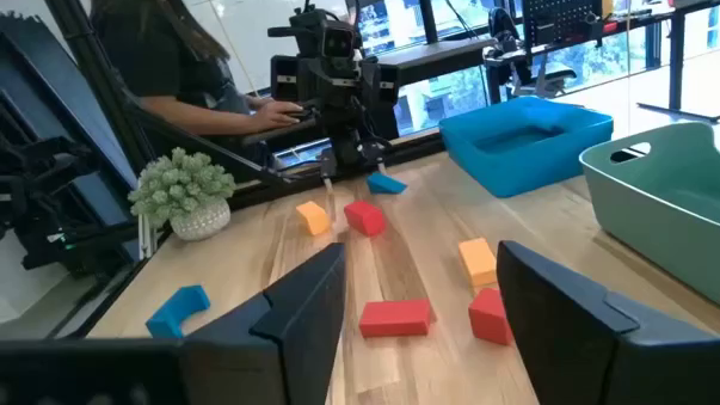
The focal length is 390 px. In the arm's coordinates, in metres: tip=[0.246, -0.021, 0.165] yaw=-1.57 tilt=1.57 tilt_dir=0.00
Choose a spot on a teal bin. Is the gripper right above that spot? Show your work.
Teal bin: at (699, 220)
Going straight down, the gripper lands: below the picture
Error right in the picture: about 0.179 m
Error up in the picture: about 0.137 m
Picture right, in the arm's axes = (cos(yaw), sin(yaw)) = (cos(-1.57), sin(-1.57)) = (0.001, -1.000)
Picture up, in the arm's axes = (-sin(yaw), cos(yaw)) = (1.000, 0.001)
Move = error right * picture right + error up * picture up = 0.179 * (0.001, -1.000) + 0.137 * (1.000, 0.001) = (0.137, -0.179) m
Target = tip + move = (0.246, -0.021) + (0.137, -0.179) = (0.383, -0.200) m
Length of the move = sqrt(0.137^2 + (-0.179)^2) = 0.225 m
Lined up (within 0.02 m)? 0.225 >= 0.02, so no
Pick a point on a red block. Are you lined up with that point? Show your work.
Red block: at (490, 323)
Going straight down, the gripper lands: below the picture
Error right in the picture: about 0.032 m
Error up in the picture: about 0.150 m
Picture right, in the arm's axes = (cos(yaw), sin(yaw)) = (cos(-1.57), sin(-1.57)) = (0.001, -1.000)
Picture up, in the arm's axes = (-sin(yaw), cos(yaw)) = (1.000, 0.001)
Move = error right * picture right + error up * picture up = 0.032 * (0.001, -1.000) + 0.150 * (1.000, 0.001) = (0.150, -0.032) m
Target = tip + move = (0.246, -0.021) + (0.150, -0.032) = (0.396, -0.053) m
Length of the move = sqrt(0.150^2 + (-0.032)^2) = 0.153 m
Lined up (within 0.02 m)? 0.153 >= 0.02, so no
